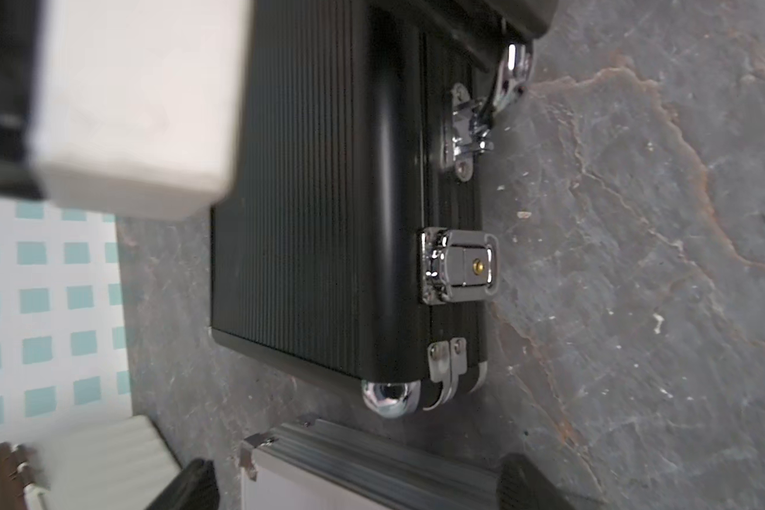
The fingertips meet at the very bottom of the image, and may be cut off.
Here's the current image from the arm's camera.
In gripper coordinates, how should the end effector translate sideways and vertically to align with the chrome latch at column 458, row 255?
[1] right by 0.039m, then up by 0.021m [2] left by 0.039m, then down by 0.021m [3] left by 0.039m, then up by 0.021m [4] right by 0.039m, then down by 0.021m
1
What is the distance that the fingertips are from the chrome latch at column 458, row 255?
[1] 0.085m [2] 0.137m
1
